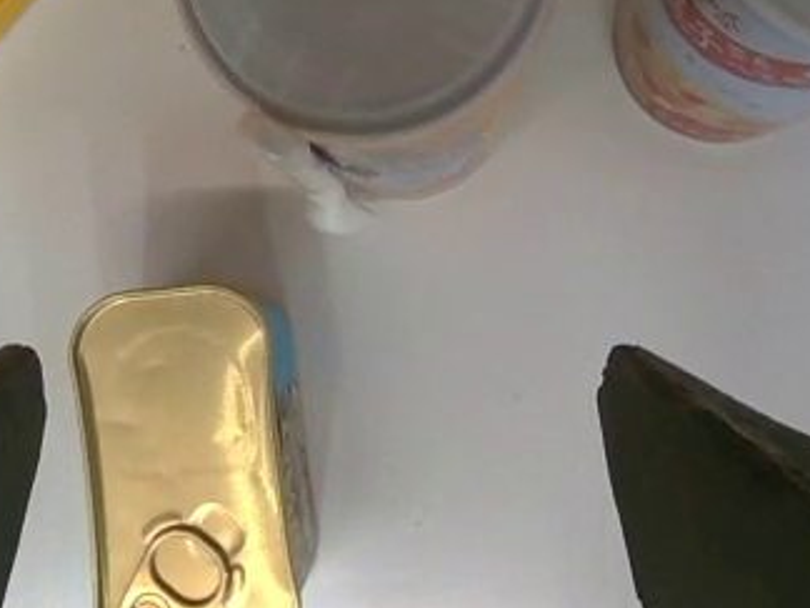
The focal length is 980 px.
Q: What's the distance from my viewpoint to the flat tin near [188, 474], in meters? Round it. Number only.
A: 0.26
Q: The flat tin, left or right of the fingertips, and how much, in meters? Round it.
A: 0.04 to the left
